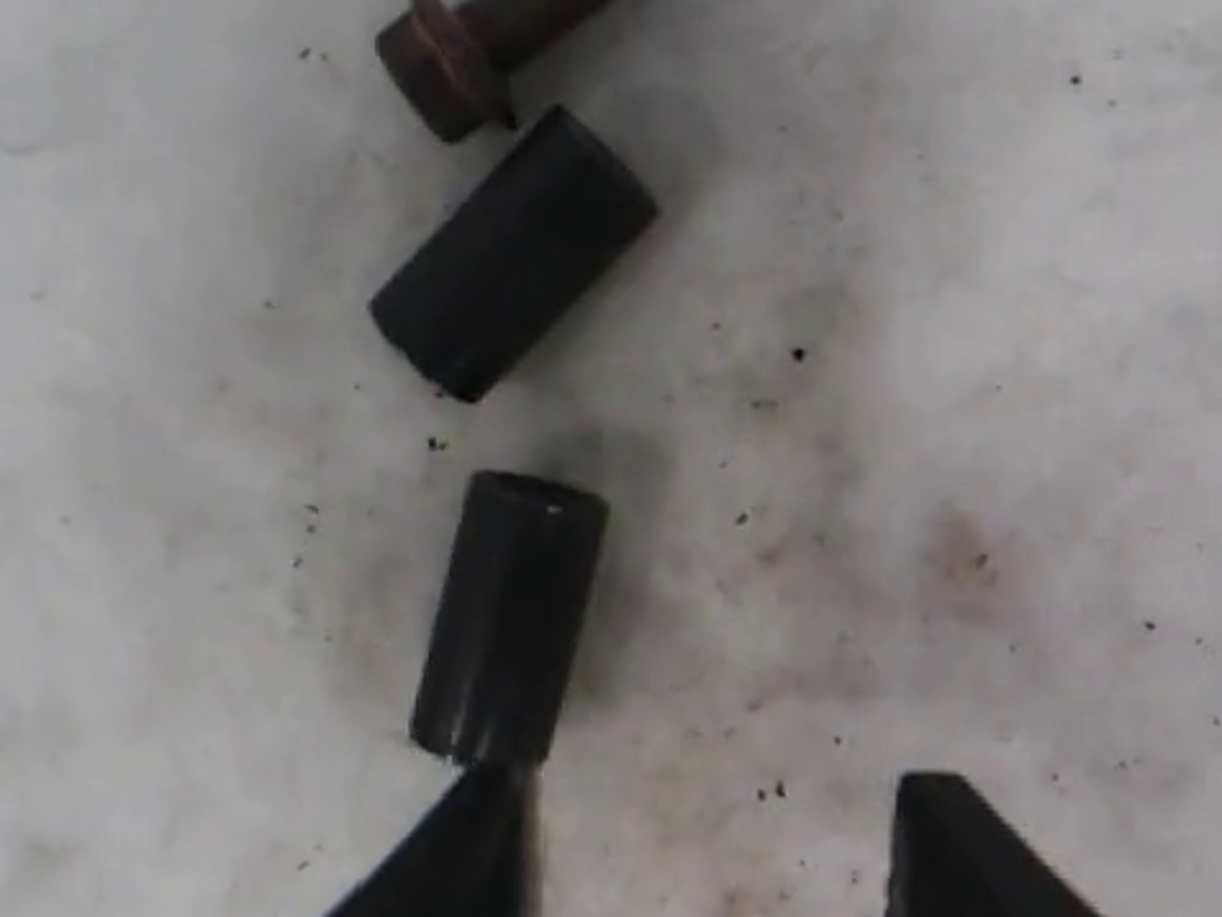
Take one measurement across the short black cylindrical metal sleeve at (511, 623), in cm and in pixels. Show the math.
Physical span ≈ 1.7 cm
Opposite edges: (439, 606), (576, 639)
Span in the image = sqrt((576 - 439)^2 + (639 - 606)^2) = 141 px
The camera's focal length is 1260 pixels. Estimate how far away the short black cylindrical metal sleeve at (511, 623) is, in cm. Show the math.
Depth = focal length * physical span / span in the image = 1260 * 1.7 / 141 = 15.2 cm
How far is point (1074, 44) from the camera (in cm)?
15.0
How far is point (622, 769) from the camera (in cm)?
16.6
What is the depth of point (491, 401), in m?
0.16
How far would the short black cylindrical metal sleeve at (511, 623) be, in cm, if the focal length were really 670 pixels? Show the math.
Depth = focal length * physical span / span in the image = 670 * 1.7 / 141 = 8.1 cm
